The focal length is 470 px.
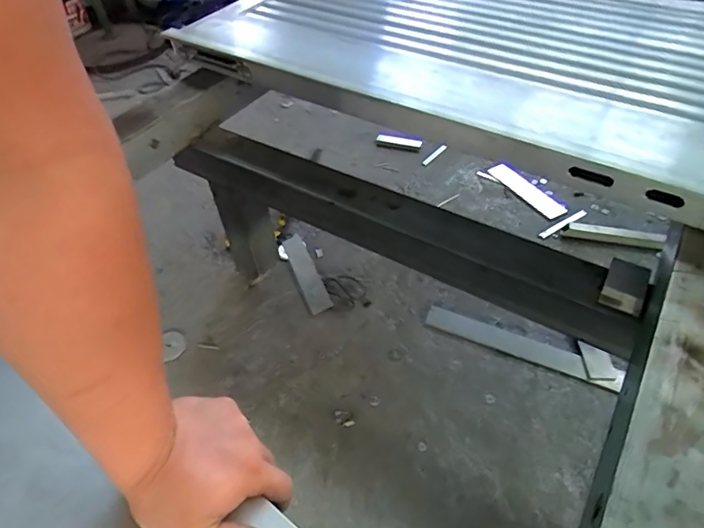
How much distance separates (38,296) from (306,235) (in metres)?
1.031

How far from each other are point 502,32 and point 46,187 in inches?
34.87

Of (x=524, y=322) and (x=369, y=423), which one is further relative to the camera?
(x=524, y=322)

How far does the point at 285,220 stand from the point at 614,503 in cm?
98.3

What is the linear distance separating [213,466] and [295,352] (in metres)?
0.681

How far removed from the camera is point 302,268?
114.0 cm

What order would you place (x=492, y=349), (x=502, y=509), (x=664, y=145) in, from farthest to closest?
(x=492, y=349)
(x=502, y=509)
(x=664, y=145)

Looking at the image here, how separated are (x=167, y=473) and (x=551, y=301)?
21.24 inches

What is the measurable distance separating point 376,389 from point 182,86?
70.2 centimetres

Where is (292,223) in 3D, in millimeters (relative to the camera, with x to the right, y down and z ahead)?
(-156, -107, 1236)

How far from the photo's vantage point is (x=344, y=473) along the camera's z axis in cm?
81.7

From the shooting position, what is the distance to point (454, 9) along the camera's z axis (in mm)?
932

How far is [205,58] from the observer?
912 mm

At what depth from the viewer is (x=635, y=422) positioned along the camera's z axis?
44.2 centimetres

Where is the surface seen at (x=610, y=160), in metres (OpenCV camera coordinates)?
(0.349, -0.139, 0.631)

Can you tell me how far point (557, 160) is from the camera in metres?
0.653

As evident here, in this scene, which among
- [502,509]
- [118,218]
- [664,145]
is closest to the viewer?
[118,218]

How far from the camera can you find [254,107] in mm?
1618

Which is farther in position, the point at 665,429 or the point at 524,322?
the point at 524,322

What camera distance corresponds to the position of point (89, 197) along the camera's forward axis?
21.6 cm

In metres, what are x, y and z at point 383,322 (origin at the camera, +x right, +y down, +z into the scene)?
(0.070, 0.128, 1.030)

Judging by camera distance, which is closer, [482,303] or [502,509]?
[502,509]

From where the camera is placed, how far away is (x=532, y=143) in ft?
2.215
